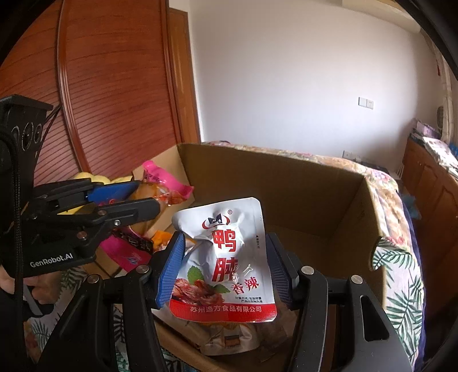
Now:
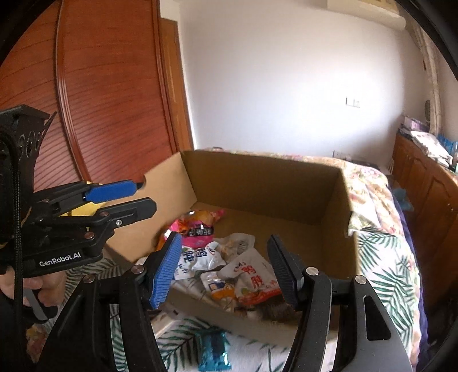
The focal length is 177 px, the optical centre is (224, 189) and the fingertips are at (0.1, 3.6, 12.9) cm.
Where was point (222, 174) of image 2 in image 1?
[224, 171]
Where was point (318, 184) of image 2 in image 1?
[331, 188]
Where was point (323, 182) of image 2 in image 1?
[337, 186]
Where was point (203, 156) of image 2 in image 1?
[203, 151]
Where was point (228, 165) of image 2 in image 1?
[231, 162]
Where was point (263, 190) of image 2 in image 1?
[270, 193]
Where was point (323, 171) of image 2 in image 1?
[337, 174]
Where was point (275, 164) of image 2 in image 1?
[284, 163]
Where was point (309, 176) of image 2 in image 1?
[322, 178]
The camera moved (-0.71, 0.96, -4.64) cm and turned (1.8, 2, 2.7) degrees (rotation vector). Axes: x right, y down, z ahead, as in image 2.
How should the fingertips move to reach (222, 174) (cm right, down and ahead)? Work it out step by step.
In image 1: (224, 171)
Lens distortion: small
With the camera's turn undone = (224, 171) rotated by (-1.8, -2, -2.7) degrees = (217, 177)
Disparity in x = 217 - 222 = -5 px, too small to triangulate
Depth ~ 32.8 cm
Right of the camera = (x - centre x) * depth / focal length = (222 - 224) * 32.8 / 177 = -0.4 cm
Down from the camera = (y - centre y) * depth / focal length = (174 - 189) * 32.8 / 177 = -2.8 cm
Offset = (right, down, depth) - fingertips = (-0.4, -2.8, 32.8) - (0.1, 3.6, 12.9) = (-0.5, -6.4, 19.9) cm
Would the fingertips close on that exact spot? no
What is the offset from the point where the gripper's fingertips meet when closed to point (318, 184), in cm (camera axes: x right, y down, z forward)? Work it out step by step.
In image 1: (331, 188)
Lens distortion: too large to triangulate
Depth ~ 25.1 cm
Right of the camera ~ 14.9 cm
Down from the camera ~ -0.8 cm
Offset = (right, down, depth) - fingertips = (14.9, -0.8, 25.1) - (0.1, 3.6, 12.9) = (14.8, -4.4, 12.2) cm
Would the fingertips close on that exact spot? no
